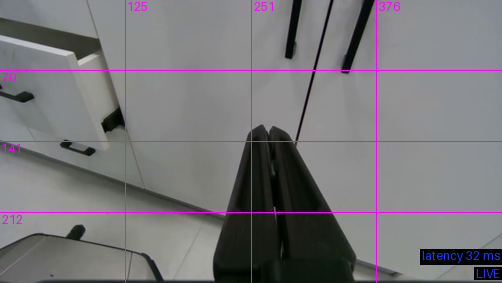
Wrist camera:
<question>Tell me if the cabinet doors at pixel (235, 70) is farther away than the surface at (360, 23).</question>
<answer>yes</answer>
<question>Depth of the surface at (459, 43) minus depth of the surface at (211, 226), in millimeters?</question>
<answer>around -485 millimetres</answer>
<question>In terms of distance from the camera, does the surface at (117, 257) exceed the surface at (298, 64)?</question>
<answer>yes</answer>
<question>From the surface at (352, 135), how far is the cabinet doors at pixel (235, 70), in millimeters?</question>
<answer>around 225 millimetres</answer>
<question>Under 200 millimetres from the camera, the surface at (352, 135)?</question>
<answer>no</answer>
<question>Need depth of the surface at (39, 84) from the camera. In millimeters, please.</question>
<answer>around 502 millimetres</answer>
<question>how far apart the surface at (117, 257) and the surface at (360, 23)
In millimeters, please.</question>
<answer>around 579 millimetres</answer>
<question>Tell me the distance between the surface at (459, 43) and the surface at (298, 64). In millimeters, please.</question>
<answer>around 199 millimetres</answer>
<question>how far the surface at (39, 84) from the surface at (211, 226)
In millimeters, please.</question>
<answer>around 560 millimetres</answer>
